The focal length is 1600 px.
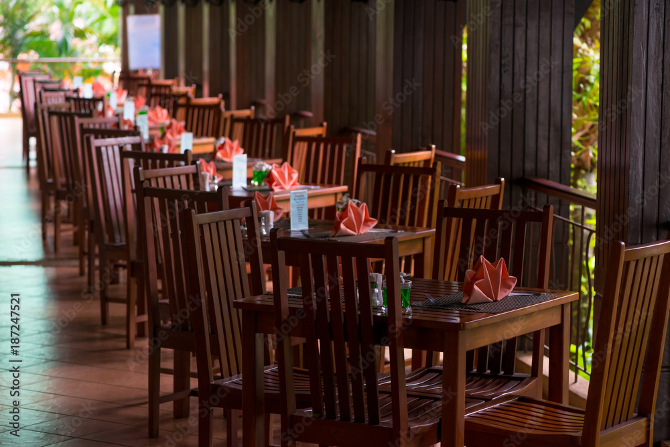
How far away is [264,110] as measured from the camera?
18873 mm

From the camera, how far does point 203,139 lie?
42.4ft

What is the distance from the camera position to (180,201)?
5.88 metres

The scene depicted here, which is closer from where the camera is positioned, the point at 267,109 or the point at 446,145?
the point at 446,145

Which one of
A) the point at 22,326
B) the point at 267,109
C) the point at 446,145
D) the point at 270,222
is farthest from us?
the point at 267,109

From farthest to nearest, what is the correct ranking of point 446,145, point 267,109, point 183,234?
1. point 267,109
2. point 446,145
3. point 183,234

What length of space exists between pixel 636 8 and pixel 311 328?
2052mm

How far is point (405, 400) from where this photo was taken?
400 centimetres

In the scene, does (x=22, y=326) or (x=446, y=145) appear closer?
(x=22, y=326)

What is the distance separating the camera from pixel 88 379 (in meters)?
7.41

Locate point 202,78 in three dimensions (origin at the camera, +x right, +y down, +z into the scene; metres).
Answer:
(-1.85, -2.02, 22.31)

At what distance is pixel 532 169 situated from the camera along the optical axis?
25.7 feet

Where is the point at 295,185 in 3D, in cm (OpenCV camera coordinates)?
(-21, -20, 846)

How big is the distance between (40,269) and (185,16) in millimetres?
12107

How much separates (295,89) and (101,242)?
7529 millimetres

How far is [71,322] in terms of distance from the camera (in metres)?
9.14

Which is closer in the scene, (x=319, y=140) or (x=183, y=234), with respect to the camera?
(x=183, y=234)

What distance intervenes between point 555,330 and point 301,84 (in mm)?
11056

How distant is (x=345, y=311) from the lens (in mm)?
4037

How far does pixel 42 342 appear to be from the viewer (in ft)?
27.7

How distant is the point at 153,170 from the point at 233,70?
1323cm

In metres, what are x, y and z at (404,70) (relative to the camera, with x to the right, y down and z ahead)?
(0.48, -1.05, 11.02)

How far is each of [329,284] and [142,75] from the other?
780 inches
